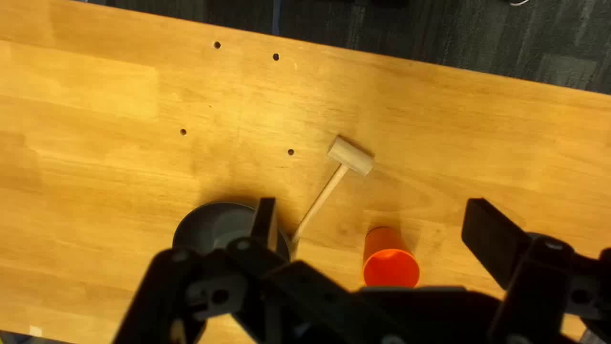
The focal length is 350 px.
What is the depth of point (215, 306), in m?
0.113
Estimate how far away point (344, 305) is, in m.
0.080
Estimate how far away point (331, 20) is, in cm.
121.2
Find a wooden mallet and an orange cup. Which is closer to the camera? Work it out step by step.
Wooden mallet: at (353, 158), depth ≈ 47.4 cm
Orange cup: at (391, 269), depth ≈ 52.8 cm
Comparison: 47.4 < 52.8
Closer to the camera: wooden mallet
